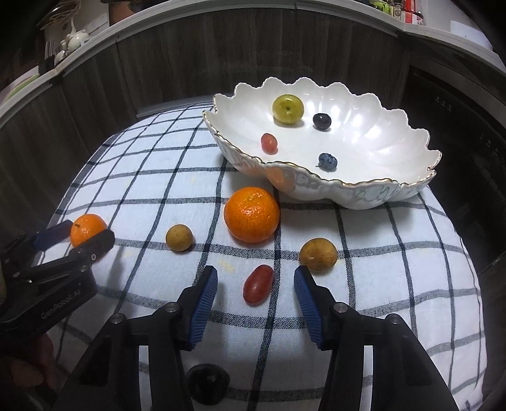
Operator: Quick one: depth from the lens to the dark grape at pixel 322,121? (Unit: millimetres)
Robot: 252 millimetres.
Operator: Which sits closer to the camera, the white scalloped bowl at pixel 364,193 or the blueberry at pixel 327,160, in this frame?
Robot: The white scalloped bowl.
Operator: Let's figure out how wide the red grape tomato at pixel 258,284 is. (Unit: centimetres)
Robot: 1.9 centimetres.
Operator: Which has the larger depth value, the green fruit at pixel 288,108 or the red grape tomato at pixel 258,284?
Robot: The green fruit.
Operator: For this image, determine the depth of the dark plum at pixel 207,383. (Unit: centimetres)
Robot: 7.9 centimetres.
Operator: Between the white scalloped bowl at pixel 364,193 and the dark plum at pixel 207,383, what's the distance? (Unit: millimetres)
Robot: 153 millimetres.
